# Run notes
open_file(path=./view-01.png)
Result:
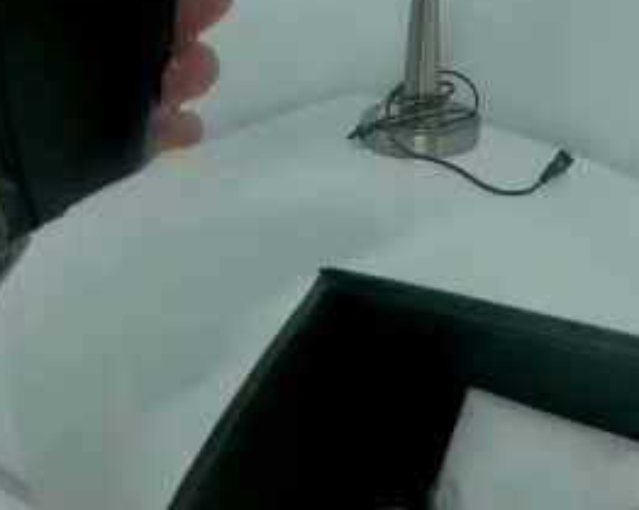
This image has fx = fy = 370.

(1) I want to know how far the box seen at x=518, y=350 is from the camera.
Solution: The scene depth at the box seen at x=518, y=350 is 97 mm.
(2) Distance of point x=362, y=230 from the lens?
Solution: Looking through the camera, point x=362, y=230 is about 332 mm away.
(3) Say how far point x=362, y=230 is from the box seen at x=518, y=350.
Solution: From point x=362, y=230 to the box seen at x=518, y=350 it is 242 mm.
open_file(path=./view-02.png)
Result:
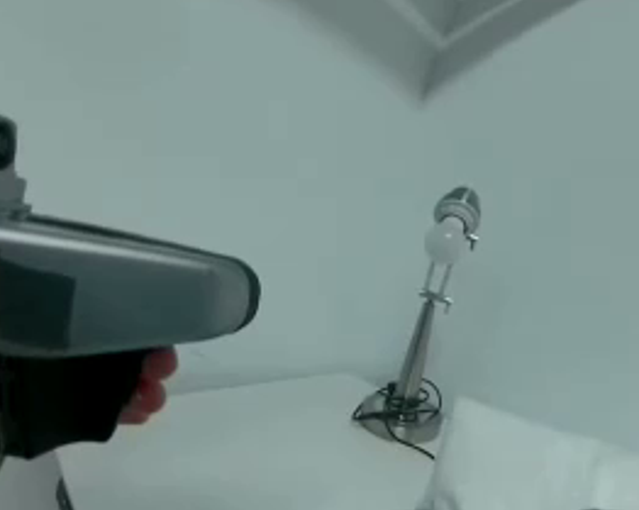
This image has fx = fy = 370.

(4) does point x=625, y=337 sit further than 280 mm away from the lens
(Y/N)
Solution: Y
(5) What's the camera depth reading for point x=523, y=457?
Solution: The camera's distance to point x=523, y=457 comes out to 96 mm.
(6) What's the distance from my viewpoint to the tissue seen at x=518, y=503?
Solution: The z-distance from the camera to the tissue seen at x=518, y=503 is 87 mm.
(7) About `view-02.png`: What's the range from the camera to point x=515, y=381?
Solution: By my estimate, point x=515, y=381 is 581 mm from the camera.
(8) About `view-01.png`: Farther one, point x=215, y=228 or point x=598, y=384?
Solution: Comparing point x=215, y=228 with point x=598, y=384, the object at greater depth is point x=215, y=228.
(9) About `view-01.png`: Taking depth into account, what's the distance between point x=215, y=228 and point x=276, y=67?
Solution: The segment joining point x=215, y=228 and point x=276, y=67 has a length of 358 mm.
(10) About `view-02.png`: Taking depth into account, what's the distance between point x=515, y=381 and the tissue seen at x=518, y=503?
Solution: A string stretched from point x=515, y=381 to the tissue seen at x=518, y=503 would measure 593 mm.
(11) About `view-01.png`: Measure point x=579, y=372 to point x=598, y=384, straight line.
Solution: distance from point x=579, y=372 to point x=598, y=384 is roughly 8 mm
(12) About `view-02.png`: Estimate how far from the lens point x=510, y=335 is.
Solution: Point x=510, y=335 has a depth from the camera of 608 mm.
